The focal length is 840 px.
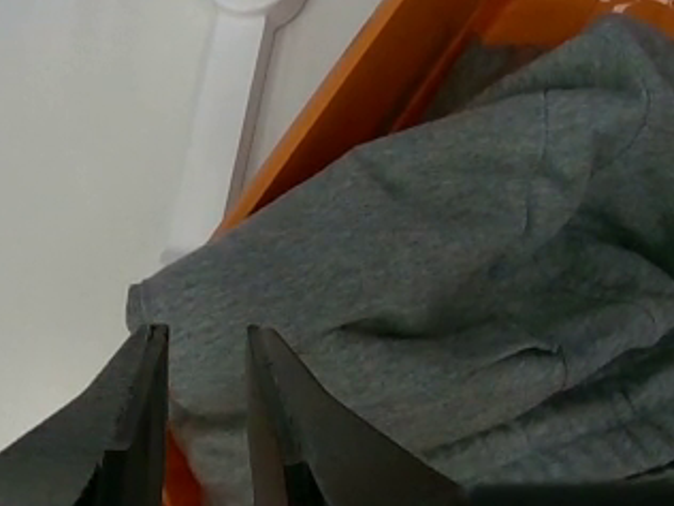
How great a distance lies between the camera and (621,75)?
0.29 metres

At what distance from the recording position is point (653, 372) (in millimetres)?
327

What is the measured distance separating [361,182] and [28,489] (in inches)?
8.27

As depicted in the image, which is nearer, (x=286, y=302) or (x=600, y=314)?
(x=286, y=302)

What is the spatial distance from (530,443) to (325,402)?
0.21 m

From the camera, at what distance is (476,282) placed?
305 mm

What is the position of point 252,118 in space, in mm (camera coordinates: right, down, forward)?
(-48, -75, 465)

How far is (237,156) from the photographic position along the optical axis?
0.45 m

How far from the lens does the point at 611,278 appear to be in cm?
33.4

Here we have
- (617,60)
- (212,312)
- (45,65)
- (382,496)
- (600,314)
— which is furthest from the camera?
(45,65)

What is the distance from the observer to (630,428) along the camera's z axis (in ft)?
1.04

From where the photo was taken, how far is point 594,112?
0.28 meters

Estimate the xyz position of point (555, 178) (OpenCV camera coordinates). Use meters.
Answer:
(0.072, -0.025, 0.292)

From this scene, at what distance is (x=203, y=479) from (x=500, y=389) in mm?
115

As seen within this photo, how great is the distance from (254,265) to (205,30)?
0.869 ft

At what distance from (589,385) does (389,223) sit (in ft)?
0.35

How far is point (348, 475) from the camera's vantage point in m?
0.08

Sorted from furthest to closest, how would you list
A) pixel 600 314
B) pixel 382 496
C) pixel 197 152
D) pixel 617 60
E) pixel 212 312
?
pixel 197 152
pixel 600 314
pixel 617 60
pixel 212 312
pixel 382 496

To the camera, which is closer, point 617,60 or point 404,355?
point 404,355

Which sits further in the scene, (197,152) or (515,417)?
(197,152)

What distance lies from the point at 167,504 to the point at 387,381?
11.3 cm

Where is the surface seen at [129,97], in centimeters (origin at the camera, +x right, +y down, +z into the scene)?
(-12.3, -9.2, 48.1)

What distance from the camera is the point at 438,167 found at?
283 mm
